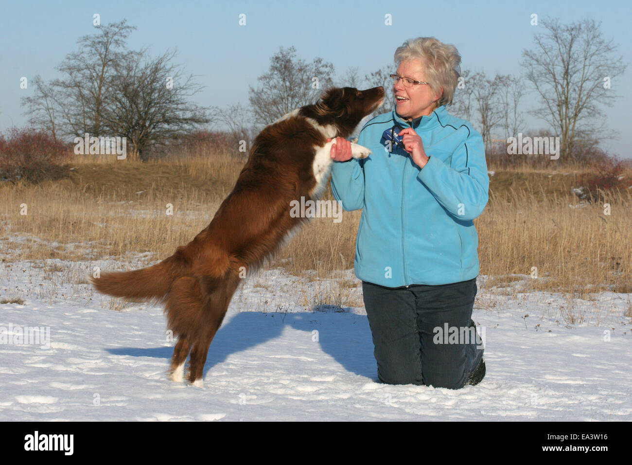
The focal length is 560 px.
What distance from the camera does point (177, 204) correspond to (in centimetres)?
1383

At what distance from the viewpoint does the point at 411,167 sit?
3.41 m

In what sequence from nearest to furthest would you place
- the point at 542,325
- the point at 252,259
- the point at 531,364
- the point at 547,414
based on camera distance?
the point at 547,414 → the point at 252,259 → the point at 531,364 → the point at 542,325

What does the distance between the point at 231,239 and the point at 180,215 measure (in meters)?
9.79

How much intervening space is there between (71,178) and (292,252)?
12.8m

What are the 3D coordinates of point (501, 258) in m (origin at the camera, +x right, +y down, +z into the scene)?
(2.92, 0.40, 8.88)

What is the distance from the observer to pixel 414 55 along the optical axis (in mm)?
3387

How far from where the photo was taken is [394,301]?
11.3 feet

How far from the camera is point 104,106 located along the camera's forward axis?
2323cm

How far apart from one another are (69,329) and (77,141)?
67.3ft

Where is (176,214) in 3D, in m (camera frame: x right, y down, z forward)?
(-3.14, -0.40, 12.70)

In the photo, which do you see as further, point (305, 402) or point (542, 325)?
point (542, 325)

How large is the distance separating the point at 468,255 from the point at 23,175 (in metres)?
18.0

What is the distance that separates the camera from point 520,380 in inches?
150

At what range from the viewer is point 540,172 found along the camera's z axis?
21.2 metres

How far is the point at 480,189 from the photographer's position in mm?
3246

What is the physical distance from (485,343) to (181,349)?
2912mm

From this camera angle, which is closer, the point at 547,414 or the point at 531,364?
the point at 547,414

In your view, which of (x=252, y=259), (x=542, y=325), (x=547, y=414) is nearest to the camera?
(x=547, y=414)

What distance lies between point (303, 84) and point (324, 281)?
1442 centimetres

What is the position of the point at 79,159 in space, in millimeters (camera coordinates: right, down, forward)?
(-8582, -2637, 20500)

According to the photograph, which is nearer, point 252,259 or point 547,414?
point 547,414

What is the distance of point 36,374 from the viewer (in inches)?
131
